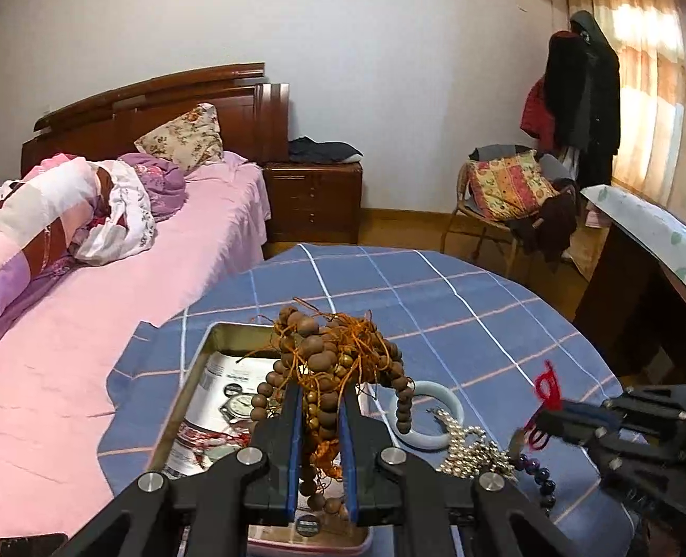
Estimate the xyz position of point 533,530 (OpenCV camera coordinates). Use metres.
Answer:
(0.044, 0.053, 0.045)

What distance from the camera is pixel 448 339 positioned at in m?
0.374

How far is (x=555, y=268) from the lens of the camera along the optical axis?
6.399 ft

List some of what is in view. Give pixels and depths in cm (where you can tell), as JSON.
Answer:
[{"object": "chair", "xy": [463, 185], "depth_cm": 152.1}, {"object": "watch", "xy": [237, 405], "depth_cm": 25.5}, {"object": "pale jade bangle", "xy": [440, 421]}, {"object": "pink bed", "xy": [78, 316], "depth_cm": 55.0}, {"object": "open pink tin", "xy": [188, 393], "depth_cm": 23.9}, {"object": "black phone", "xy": [30, 549]}]

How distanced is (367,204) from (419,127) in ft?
2.175

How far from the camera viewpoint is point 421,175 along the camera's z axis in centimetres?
217.4

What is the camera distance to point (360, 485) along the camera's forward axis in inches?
2.64

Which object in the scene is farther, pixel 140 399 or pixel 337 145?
pixel 337 145

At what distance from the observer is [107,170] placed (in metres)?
0.872

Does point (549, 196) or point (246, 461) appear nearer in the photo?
point (246, 461)

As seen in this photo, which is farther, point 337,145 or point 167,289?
point 337,145

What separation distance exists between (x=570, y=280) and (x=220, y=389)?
2317mm

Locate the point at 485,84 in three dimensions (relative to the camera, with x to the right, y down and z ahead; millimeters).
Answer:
(1025, -1388, 1834)

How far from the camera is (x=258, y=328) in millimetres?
305

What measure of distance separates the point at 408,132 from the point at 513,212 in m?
0.991

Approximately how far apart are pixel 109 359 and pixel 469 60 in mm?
2469

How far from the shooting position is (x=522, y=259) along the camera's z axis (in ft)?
5.366

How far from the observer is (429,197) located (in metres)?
2.269
